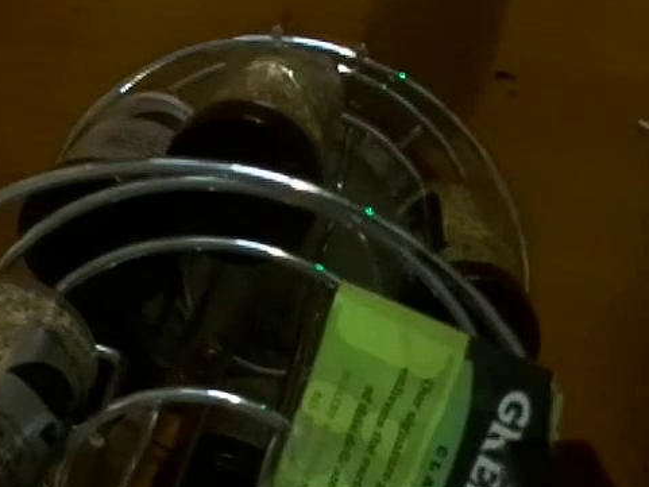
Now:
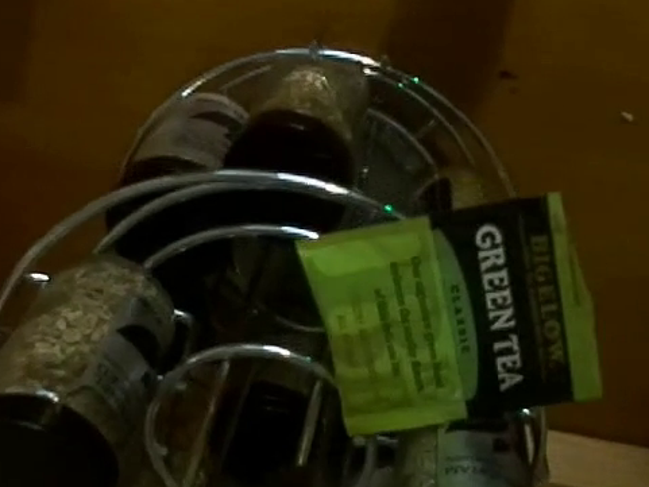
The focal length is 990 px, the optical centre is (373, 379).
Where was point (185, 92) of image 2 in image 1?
[124, 87]
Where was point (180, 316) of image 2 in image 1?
[103, 352]
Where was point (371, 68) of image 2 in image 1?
[346, 61]
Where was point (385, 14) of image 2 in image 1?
[364, 2]
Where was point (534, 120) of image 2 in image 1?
[537, 129]
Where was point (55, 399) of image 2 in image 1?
out of view
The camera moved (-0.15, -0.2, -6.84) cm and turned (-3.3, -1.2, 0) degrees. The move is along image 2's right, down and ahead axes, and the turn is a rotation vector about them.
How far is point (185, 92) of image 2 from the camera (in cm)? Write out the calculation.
Same point in image 1: (124, 87)
Lens distortion: small
With the camera's turn undone = (124, 87) rotated by (3.3, 1.2, 0) degrees = (141, 26)
Shift in y = 26 - 92 = -66 px
Pixels from centre = 26 - 379 = -353 px
Depth = (focal length * move down - pixels from centre * move ahead) / shift = (990 * (-0.2) - (-353) * (-6.84)) / (-66) = (-198 - 2414.52) / (-66) = -2612.52 / (-66) = 39.6 cm
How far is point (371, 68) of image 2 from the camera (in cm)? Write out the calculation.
Same point in image 1: (346, 61)
Lens distortion: small
With the camera's turn undone = (346, 61) rotated by (3.3, 1.2, 0) degrees = (366, -3)
Shift in y = -3 - 68 = -71 px
Pixels from centre = -3 - 379 = -382 px
Depth = (focal length * move down - pixels from centre * move ahead) / shift = (990 * (-0.2) - (-382) * (-6.84)) / (-71) = (-198 - 2612.88) / (-71) = -2810.88 / (-71) = 39.6 cm
